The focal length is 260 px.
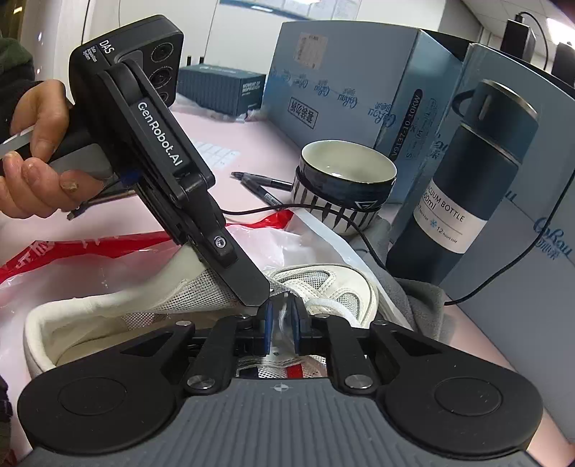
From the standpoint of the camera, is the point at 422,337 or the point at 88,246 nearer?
the point at 422,337

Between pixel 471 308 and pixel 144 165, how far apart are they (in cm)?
34.8

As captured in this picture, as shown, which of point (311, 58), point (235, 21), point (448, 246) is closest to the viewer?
point (448, 246)

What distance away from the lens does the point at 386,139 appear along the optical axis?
0.335 metres

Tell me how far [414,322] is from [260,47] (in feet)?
7.153

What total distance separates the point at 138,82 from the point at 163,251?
0.136 meters

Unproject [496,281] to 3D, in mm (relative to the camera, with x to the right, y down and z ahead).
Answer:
(241, 46, 222)

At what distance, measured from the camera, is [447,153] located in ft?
0.617

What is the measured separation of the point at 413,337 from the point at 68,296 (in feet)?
0.674

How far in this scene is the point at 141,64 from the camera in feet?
0.421

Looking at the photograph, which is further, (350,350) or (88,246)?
(88,246)

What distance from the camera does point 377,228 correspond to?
28.8cm

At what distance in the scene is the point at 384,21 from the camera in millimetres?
1805

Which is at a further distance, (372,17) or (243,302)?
(372,17)

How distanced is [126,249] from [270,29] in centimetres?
215.9

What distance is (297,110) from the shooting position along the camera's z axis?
529 millimetres

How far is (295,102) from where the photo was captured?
535 mm

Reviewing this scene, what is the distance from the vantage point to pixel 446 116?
230mm

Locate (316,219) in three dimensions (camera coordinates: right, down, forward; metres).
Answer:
(0.037, -0.021, 0.268)

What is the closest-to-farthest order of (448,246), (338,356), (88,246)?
1. (338,356)
2. (88,246)
3. (448,246)

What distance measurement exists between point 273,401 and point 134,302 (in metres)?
0.099

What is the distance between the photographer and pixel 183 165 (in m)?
0.103

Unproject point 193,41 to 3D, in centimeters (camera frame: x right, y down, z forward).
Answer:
(-60.5, -141.0, 144.6)
